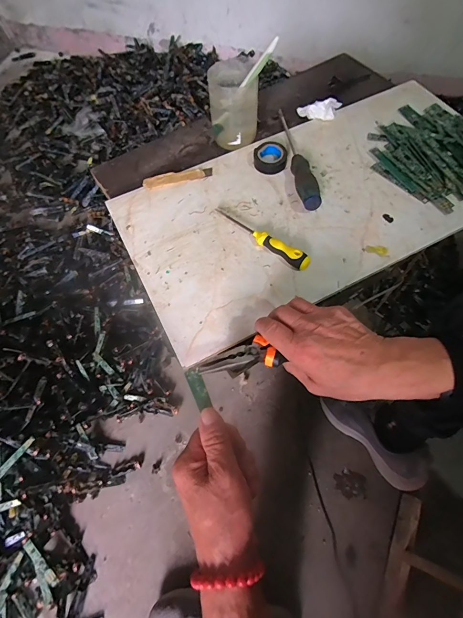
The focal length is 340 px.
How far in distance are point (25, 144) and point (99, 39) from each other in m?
0.528

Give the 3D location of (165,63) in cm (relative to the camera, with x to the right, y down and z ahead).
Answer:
(-23.6, -88.3, 120.7)

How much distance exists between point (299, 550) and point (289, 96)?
0.853 metres

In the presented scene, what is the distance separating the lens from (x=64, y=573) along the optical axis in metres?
0.650

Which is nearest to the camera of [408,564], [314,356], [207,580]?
[207,580]

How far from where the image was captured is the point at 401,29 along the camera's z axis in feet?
3.141

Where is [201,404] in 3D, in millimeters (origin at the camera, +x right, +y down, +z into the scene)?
(-28, 87, 307)

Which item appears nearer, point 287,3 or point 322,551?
point 322,551

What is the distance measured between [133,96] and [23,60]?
52.1 cm

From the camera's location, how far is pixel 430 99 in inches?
22.07

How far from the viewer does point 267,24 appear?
107.0 cm

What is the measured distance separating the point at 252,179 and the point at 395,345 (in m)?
0.332

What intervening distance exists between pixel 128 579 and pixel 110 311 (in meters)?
0.585

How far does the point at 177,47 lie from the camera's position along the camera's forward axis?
1.214 metres

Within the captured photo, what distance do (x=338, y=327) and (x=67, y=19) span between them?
1.598 m

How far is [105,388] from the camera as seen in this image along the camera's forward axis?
78.9 centimetres

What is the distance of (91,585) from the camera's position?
64.8cm

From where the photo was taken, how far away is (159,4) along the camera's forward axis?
1123mm

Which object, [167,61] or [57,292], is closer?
[57,292]

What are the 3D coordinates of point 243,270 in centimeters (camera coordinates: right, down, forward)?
(1.6, -5.1, 44.7)

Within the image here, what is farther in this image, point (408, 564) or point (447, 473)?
point (447, 473)

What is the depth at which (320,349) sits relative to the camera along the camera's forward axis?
310 millimetres

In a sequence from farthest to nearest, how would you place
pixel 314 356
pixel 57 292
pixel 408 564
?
1. pixel 57 292
2. pixel 408 564
3. pixel 314 356
